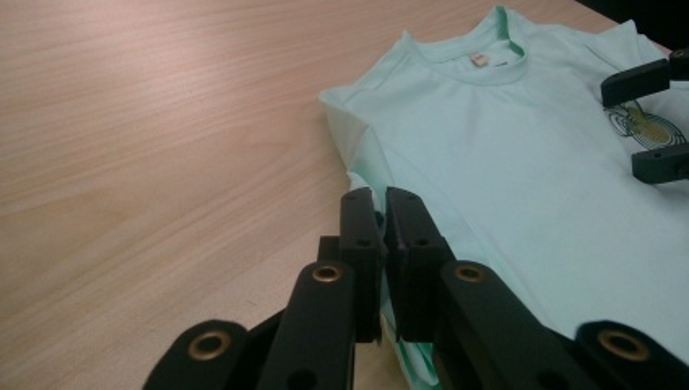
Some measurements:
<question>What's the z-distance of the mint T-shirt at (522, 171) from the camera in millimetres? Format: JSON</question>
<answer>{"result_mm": 204}</answer>
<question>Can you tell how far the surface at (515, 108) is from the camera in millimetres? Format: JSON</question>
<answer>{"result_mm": 239}</answer>
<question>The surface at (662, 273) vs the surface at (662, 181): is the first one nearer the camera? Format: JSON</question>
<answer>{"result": true}</answer>
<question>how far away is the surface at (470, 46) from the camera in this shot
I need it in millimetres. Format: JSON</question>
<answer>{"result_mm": 274}</answer>
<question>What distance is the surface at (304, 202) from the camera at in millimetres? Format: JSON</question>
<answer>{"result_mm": 165}</answer>
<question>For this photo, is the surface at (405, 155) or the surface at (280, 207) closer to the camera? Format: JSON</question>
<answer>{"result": "surface at (280, 207)"}</answer>
